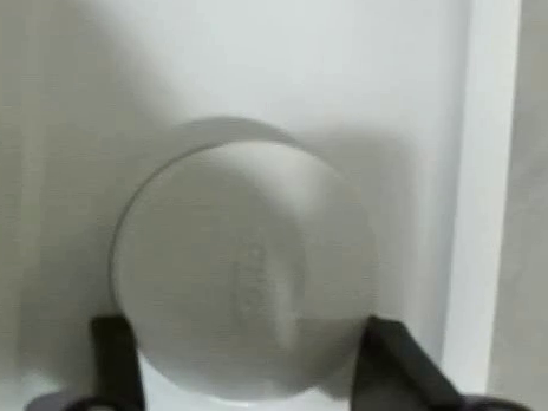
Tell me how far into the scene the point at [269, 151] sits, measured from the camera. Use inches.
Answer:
6.5 inches.
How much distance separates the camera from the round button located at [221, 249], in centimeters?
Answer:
It's roughly 16.3 centimeters from the lens.
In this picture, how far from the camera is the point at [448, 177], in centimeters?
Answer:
Approximately 18.5 centimeters.
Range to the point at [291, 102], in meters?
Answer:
0.174 meters.
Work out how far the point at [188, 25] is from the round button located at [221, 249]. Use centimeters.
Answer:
4.3 centimeters or so.
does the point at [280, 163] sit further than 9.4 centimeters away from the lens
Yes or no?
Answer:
Yes.
